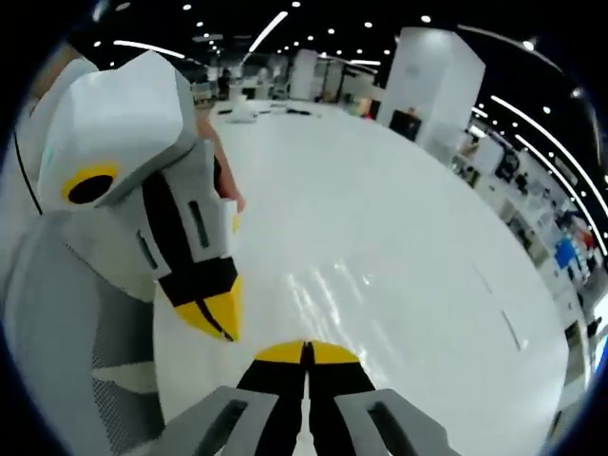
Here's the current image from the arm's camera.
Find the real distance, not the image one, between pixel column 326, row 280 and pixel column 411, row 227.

Looks like 14.5 centimetres.

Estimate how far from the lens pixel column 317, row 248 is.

The depth is 22.7 centimetres.

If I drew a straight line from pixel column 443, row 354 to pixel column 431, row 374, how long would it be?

Roughly 2.6 centimetres in a straight line.

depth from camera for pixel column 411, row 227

Somewhere near 24.9 centimetres.

